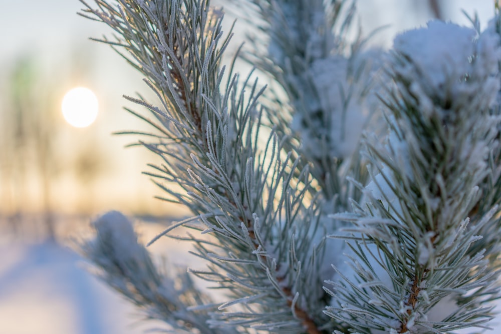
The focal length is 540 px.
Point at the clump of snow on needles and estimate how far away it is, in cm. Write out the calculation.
Location: (438, 49)
Edge pixels: (393, 45), (473, 53)
Size in pixels = √((473 − 393)² + (53 − 45)²) = 80 px
True size ≈ 5.5 cm
Depth = focal length × true size / size in pixels = 540 × 5.5 / 80 = 37.1 cm
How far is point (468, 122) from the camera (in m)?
0.36
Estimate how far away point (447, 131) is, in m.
0.37
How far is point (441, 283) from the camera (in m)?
0.46
